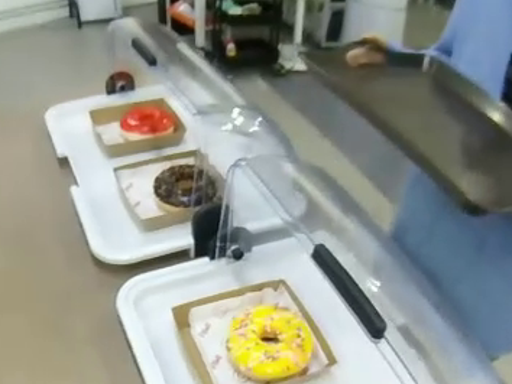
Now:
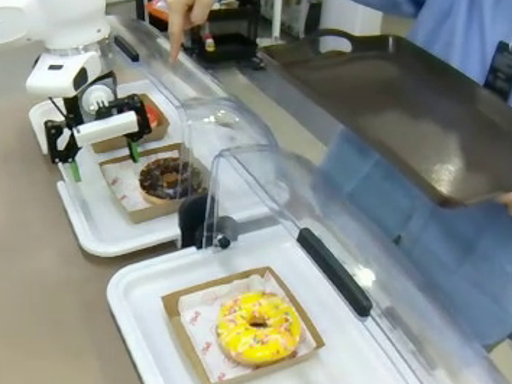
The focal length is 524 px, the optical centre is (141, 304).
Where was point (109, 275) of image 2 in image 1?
[119, 283]
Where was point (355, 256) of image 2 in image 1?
[371, 272]
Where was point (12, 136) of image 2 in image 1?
[28, 137]
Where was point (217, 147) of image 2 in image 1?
[233, 156]
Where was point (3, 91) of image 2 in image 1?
[21, 91]
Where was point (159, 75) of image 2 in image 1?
[177, 80]
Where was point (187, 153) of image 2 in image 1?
[202, 161]
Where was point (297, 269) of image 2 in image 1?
[310, 284]
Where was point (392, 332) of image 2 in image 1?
[405, 354]
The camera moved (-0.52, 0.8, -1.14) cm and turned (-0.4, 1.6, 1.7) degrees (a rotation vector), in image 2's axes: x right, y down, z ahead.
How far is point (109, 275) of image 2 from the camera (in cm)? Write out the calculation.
Same point in image 1: (119, 283)
Lens distortion: small
With the camera's turn undone = (119, 283) rotated by (0.4, -1.6, -1.7) degrees = (104, 280)
Parallax in x = 104 - 109 = -5 px, too small to triangulate
Depth by eye ~ 66.3 cm
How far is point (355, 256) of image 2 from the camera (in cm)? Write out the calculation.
Same point in image 1: (371, 272)
Lens distortion: too large to triangulate
Depth by eye ~ 38.9 cm
